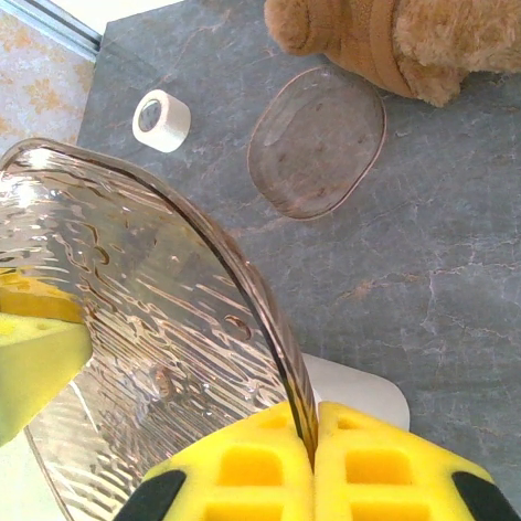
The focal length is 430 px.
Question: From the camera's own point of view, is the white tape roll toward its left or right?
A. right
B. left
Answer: B. left

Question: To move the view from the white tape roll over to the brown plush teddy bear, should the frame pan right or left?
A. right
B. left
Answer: A. right

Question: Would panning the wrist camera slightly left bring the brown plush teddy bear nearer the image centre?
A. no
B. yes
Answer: A. no

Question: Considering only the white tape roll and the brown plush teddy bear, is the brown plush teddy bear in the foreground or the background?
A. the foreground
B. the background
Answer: A. the foreground

